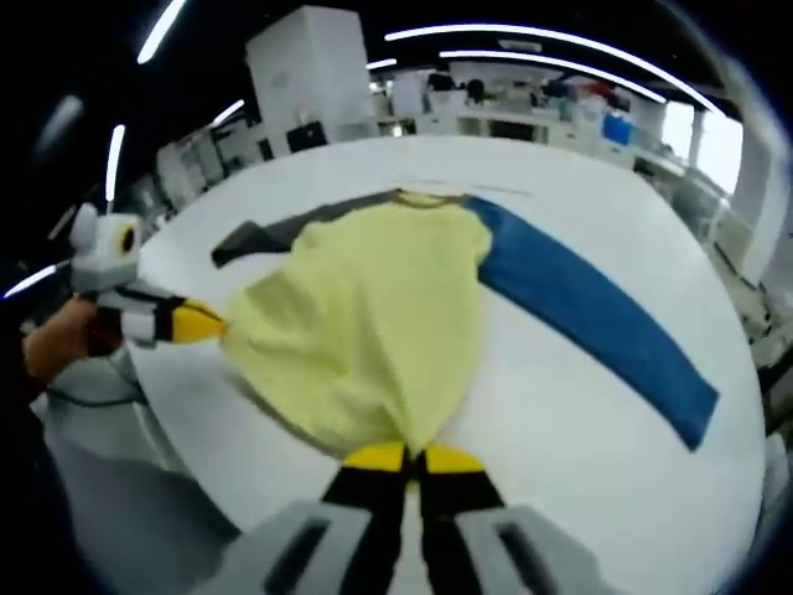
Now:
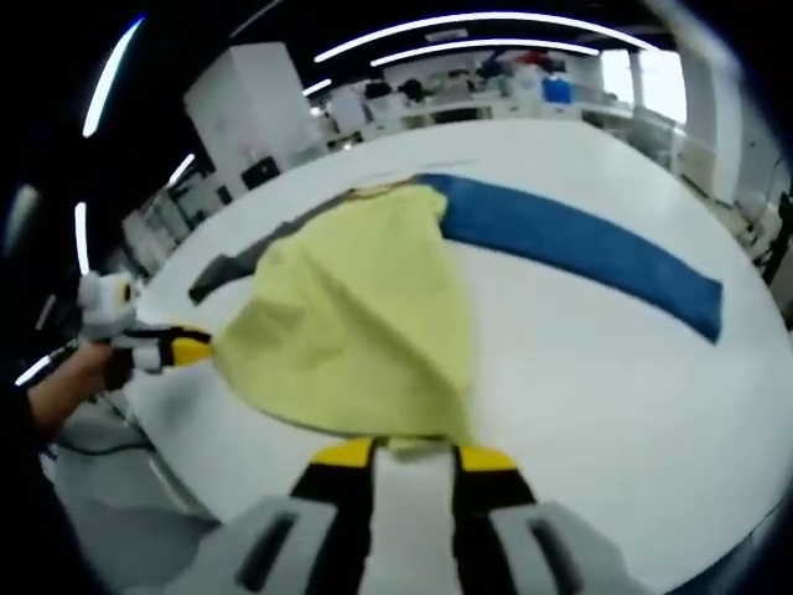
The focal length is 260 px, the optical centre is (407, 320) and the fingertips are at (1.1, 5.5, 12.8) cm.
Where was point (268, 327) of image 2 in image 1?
[285, 320]
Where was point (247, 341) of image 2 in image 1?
[261, 328]
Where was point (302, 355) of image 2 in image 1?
[311, 359]
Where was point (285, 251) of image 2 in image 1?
[322, 238]
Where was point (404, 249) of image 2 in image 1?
[437, 278]
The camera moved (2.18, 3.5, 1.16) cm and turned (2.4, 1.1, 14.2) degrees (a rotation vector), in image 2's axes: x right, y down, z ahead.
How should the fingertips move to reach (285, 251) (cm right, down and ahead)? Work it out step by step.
Same point in image 1: (322, 238)
Lens distortion: too large to triangulate
Depth by eye ≈ 24.9 cm
Right of the camera ≈ -13.1 cm
Down from the camera ≈ -7.4 cm
From the fingertips = (right, down, depth) - fingertips = (-13.1, -7.4, 24.9) - (1.1, 5.5, 12.8) = (-14.2, -12.9, 12.1) cm
Would closing now pinch that exact spot? no
